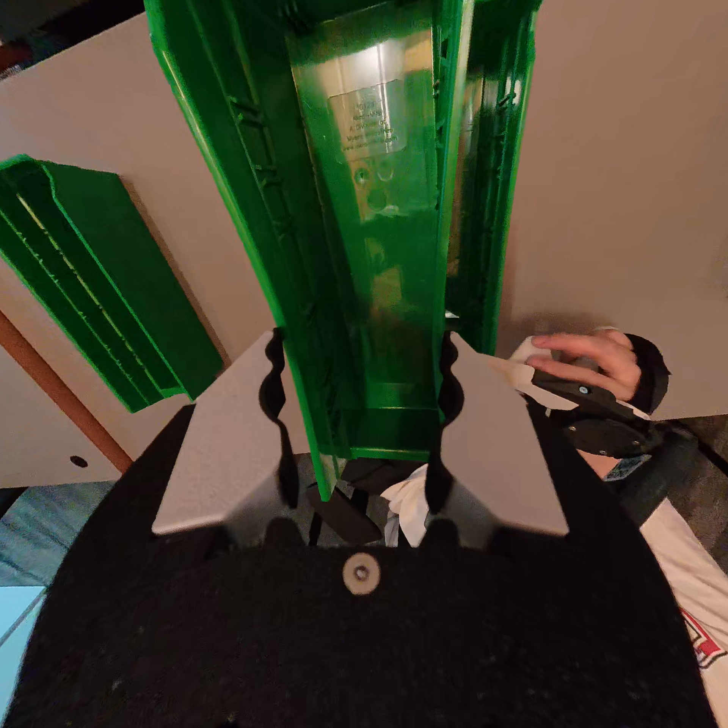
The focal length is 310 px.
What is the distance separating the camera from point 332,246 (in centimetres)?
19.8

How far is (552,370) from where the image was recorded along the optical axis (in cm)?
26.5

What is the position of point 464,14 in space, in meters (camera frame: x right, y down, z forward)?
(0.029, -0.101, 0.088)

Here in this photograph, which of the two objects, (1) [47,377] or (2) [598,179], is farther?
(1) [47,377]

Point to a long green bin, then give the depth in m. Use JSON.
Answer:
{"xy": [378, 236], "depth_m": 0.191}

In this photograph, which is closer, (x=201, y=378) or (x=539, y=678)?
(x=539, y=678)

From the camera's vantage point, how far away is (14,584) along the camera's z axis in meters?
3.10

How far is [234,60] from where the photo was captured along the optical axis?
0.399 feet

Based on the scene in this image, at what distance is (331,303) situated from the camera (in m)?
0.20

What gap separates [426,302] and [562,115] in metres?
0.26

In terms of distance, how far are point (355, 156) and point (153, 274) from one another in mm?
328

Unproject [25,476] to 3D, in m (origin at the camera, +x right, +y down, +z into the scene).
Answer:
(-0.754, 0.250, 0.680)

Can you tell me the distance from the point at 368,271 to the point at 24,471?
93.1 cm

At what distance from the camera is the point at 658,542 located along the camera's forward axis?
0.41 meters

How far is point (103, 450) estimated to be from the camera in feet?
1.98

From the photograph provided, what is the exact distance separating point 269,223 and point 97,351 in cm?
39.2

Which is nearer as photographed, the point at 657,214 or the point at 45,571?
the point at 657,214

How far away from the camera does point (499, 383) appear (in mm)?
99
